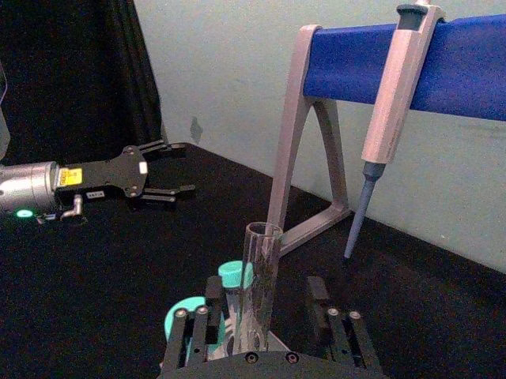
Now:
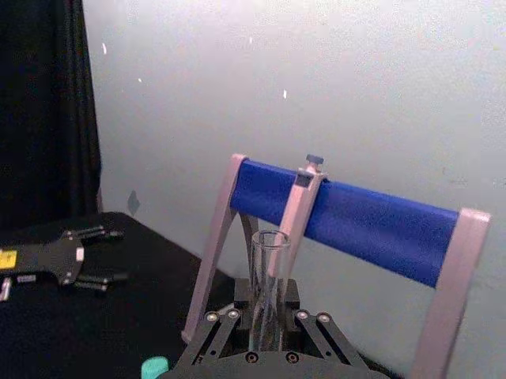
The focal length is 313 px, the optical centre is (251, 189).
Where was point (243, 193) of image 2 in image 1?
[320, 71]
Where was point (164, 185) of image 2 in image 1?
[223, 104]
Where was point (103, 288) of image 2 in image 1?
[171, 200]
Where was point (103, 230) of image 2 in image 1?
[163, 143]
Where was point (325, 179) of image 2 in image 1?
[442, 18]
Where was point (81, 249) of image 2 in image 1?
[144, 163]
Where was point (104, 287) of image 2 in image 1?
[173, 199]
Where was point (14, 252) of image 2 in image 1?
[79, 169]
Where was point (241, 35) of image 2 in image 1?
out of view
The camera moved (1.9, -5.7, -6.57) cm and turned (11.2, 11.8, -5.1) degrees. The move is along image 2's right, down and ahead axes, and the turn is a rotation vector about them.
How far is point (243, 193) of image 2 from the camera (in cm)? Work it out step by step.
Same point in image 1: (320, 71)
Lens distortion: small
Without the rotation = (320, 71) rotated by (-11.2, -11.8, 5.1) degrees = (259, 142)
Disparity in y = 142 - 193 = -51 px
Pixels from centre = 142 - 189 = -47 px
Depth = (focal length * move down - pixels from centre * move ahead) / disparity = (313 * (-5.7) - (-47) * (-6.57)) / (-51) = (-1784.1 - 308.79) / (-51) = -2092.89 / (-51) = 41.0 cm
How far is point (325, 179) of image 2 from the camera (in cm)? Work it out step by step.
Same point in image 1: (442, 18)
Lens distortion: small
Without the rotation = (442, 18) rotated by (-11.2, -11.8, 5.1) degrees = (362, 114)
Disparity in y = 114 - 179 = -65 px
Pixels from centre = 114 - 189 = -75 px
Depth = (focal length * move down - pixels from centre * move ahead) / disparity = (313 * (-5.7) - (-75) * (-6.57)) / (-65) = (-1784.1 - 492.75) / (-65) = -2276.85 / (-65) = 35.0 cm
